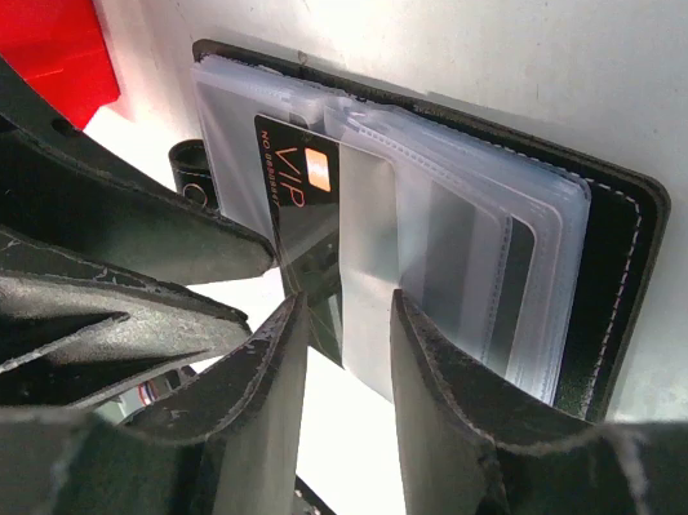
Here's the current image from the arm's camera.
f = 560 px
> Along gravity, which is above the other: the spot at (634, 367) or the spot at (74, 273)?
the spot at (74, 273)
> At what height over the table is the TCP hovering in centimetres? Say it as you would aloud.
two centimetres
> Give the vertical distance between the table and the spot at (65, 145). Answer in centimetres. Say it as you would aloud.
five centimetres
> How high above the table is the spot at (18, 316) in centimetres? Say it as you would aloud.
nine centimetres
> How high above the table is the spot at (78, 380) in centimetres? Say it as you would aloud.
eight centimetres
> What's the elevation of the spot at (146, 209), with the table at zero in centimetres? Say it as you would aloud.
four centimetres
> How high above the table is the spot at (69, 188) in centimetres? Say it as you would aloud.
six centimetres
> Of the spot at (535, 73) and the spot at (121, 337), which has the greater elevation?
the spot at (121, 337)
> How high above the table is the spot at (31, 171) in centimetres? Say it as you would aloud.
seven centimetres
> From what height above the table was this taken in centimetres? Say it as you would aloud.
nine centimetres
